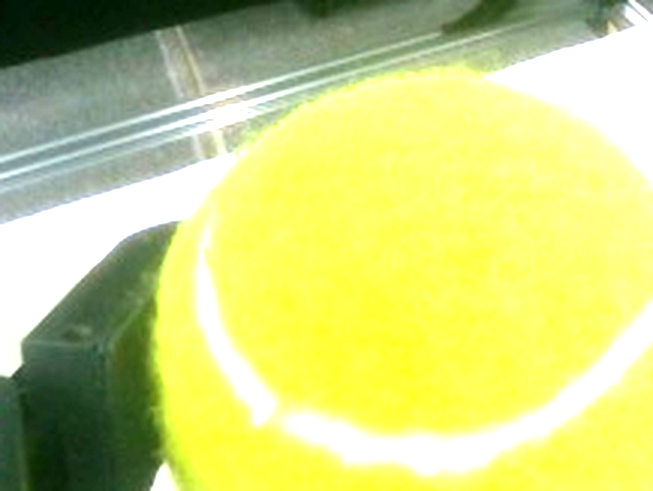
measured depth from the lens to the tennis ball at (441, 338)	6.0 cm.
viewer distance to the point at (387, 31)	132.8 cm.
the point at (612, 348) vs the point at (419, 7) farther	The point at (419, 7).
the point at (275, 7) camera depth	136.0 cm.
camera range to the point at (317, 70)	125.8 cm.
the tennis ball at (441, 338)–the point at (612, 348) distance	1.8 cm.
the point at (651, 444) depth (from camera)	6.4 cm.
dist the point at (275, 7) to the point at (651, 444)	140.3 cm.
